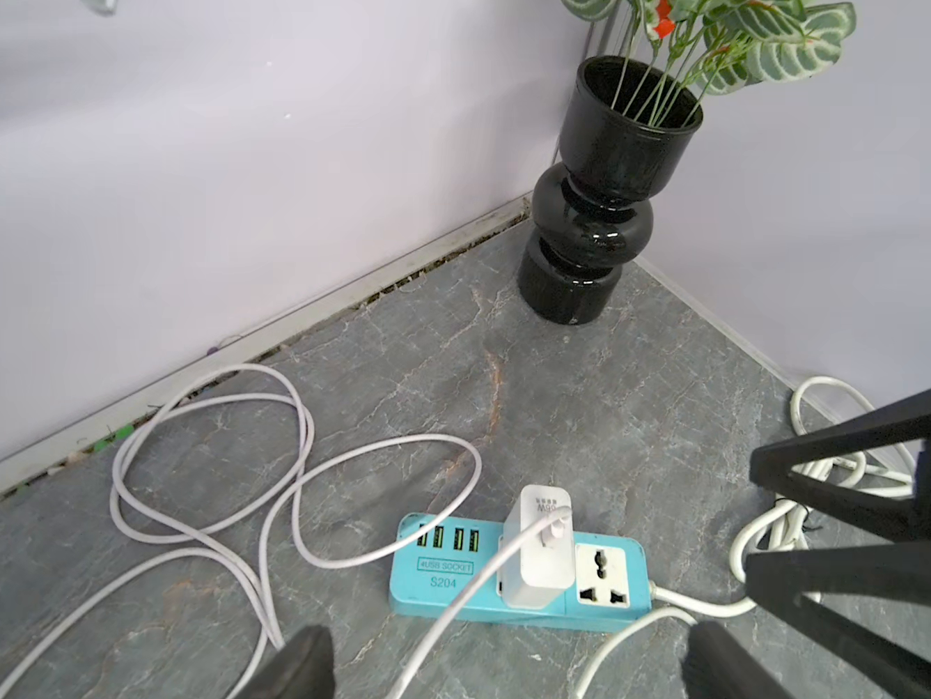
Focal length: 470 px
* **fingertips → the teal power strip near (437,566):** 19.0 cm
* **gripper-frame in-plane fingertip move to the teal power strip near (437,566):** 3.6 cm left; 12.5 cm down
